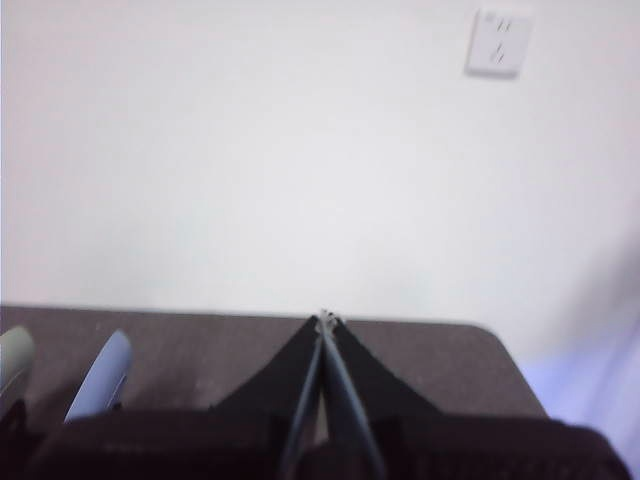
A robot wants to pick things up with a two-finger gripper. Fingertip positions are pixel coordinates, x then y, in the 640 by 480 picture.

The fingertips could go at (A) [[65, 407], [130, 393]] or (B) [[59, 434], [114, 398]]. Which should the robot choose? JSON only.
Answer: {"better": "A", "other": "finger_hits_object"}

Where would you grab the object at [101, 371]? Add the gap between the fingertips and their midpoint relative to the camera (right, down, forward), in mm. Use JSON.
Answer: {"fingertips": [[81, 382], [137, 382]], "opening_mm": 55, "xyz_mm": [-222, 146, 460]}

